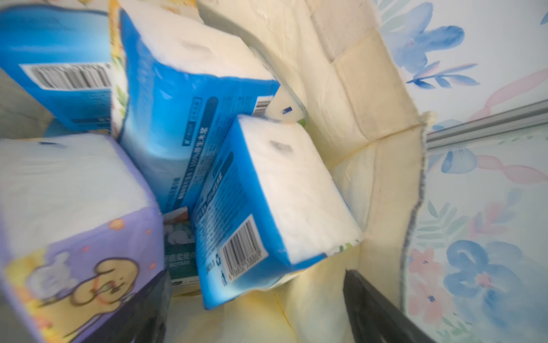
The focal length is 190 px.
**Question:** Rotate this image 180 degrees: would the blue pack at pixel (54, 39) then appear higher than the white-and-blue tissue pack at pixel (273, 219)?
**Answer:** no

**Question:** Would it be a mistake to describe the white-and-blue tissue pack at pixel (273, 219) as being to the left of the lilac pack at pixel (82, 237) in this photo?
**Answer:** yes

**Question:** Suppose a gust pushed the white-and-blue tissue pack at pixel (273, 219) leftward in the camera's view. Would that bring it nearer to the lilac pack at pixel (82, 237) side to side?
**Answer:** yes

